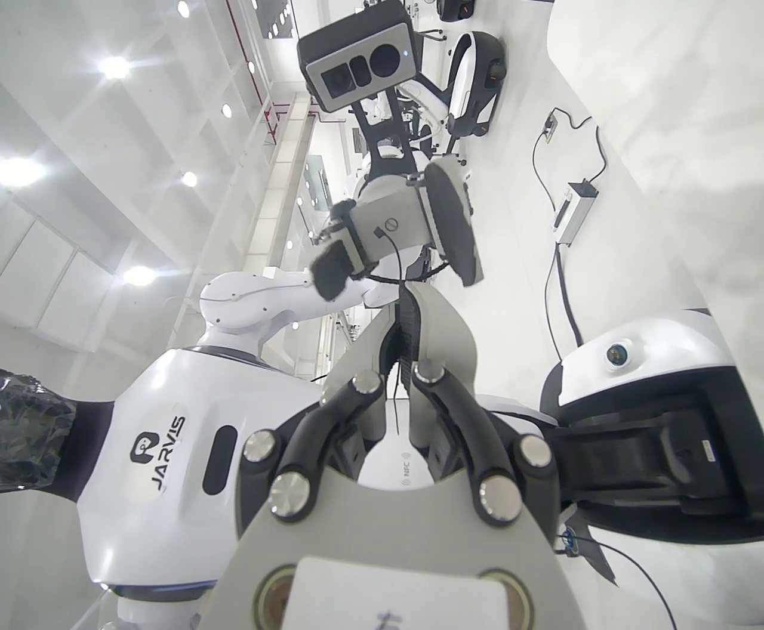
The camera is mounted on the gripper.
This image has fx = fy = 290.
> How is the power adapter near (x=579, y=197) positioned relative to the camera? Give its x, y, z in centimetres, where the axes are x right, y down, z forward.
(81.1, -41.1, 115.3)
> In the camera's frame, with x right, y down, z forward, what is the (x, y, z) position of the white label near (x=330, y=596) in centimetres?
(-0.9, 5.0, 4.3)
